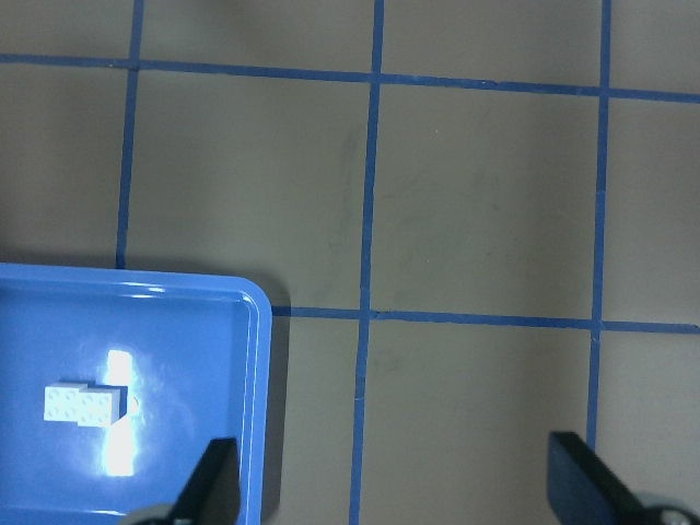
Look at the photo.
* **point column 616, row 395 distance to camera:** 52.2 cm
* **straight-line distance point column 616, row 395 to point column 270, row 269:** 37.6 cm
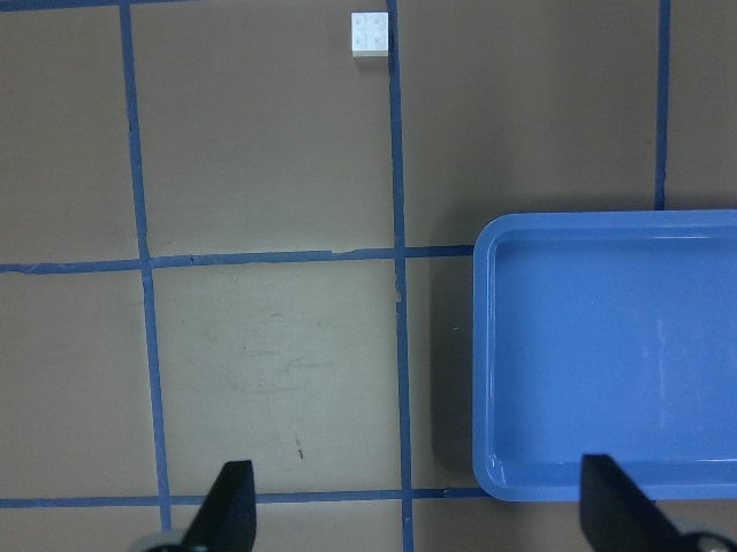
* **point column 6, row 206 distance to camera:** 50.2 cm
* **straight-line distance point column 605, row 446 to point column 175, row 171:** 48.5 cm
